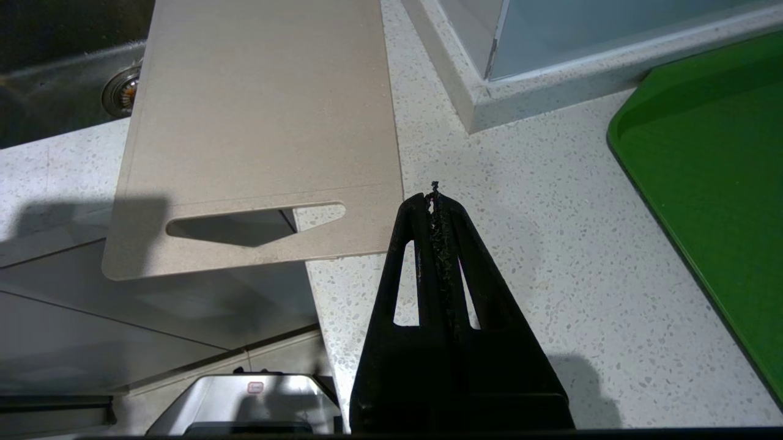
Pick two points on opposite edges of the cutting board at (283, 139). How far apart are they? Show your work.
Actual span ≈ 25.8 cm
Edge pixels: (127, 139), (396, 139)
Apparent span = 396 - 127 = 269 px
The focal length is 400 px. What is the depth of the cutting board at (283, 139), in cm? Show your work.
Distance from the camera = focal length × actual span / apparent span = 400 × 25.8 / 269 = 38.4 cm
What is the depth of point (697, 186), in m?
0.353
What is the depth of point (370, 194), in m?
0.350
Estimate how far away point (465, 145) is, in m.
0.372
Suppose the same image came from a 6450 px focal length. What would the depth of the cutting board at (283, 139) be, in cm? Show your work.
Distance from the camera = focal length × actual span / apparent span = 6450 × 25.8 / 269 = 618.6 cm
